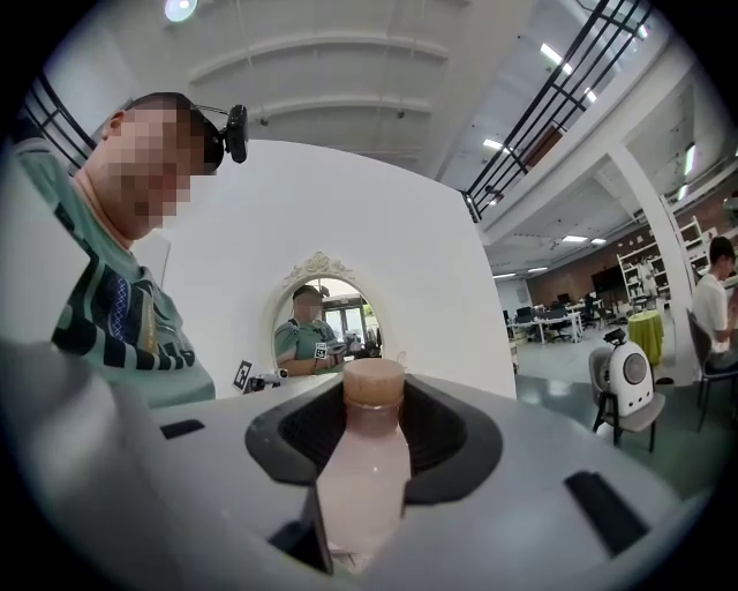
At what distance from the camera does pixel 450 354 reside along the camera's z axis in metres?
0.731

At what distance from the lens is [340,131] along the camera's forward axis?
338.2cm

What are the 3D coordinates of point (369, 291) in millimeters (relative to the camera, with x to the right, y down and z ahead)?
(-12, 1, 720)

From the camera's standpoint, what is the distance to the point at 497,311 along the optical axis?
824 mm

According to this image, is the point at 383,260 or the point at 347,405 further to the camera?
the point at 383,260

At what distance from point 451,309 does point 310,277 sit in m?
0.658

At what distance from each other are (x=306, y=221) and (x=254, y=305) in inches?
18.42

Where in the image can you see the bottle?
(363, 468)

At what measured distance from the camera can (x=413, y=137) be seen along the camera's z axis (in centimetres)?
376.4

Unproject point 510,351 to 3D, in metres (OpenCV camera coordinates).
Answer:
(0.749, 0.328, 0.776)

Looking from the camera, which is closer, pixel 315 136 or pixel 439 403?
pixel 439 403

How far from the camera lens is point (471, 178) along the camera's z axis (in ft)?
13.939

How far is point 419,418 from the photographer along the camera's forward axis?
0.265 ft

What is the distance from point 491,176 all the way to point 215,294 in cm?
423.7

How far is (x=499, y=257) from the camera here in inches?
157.11

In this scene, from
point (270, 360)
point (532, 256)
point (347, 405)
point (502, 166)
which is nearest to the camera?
point (347, 405)

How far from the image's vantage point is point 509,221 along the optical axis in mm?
2288

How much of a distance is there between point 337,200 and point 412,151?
5069 mm
